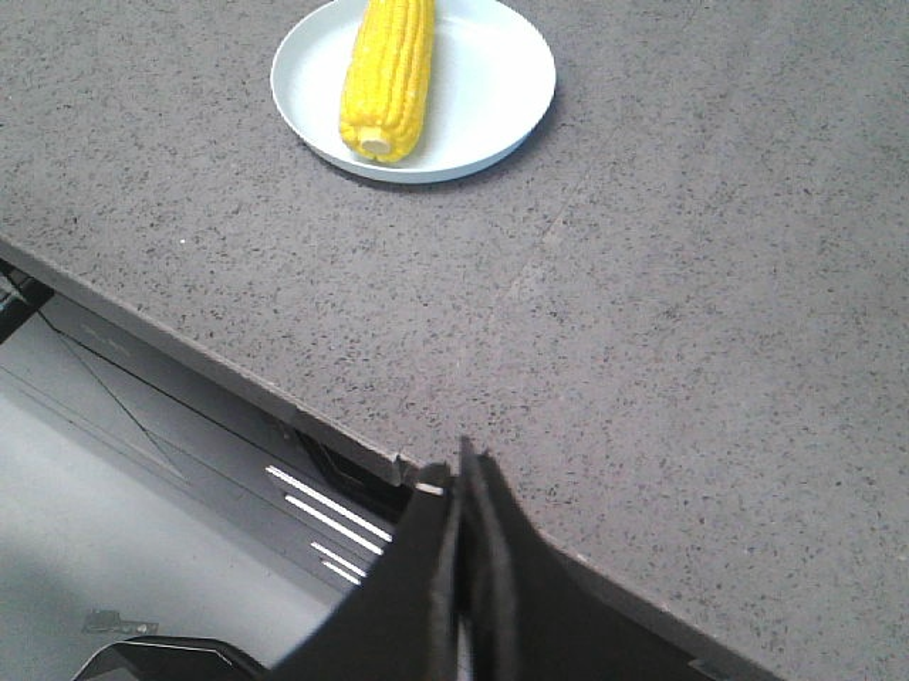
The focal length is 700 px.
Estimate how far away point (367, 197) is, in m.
0.425
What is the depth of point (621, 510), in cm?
32.4
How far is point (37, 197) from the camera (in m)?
0.419
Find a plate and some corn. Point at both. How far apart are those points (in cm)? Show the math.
Plate: at (490, 100), depth: about 46.9 cm
Corn: at (388, 75), depth: about 41.3 cm
Gap in the image plane: about 6.4 cm
Depth gap = 46.9 - 41.3 = 5.6 cm
Distance = sqrt(gap in the image plane^2 + depth gap^2) = sqrt(6.4^2 + 5.6^2) = 8.5 cm
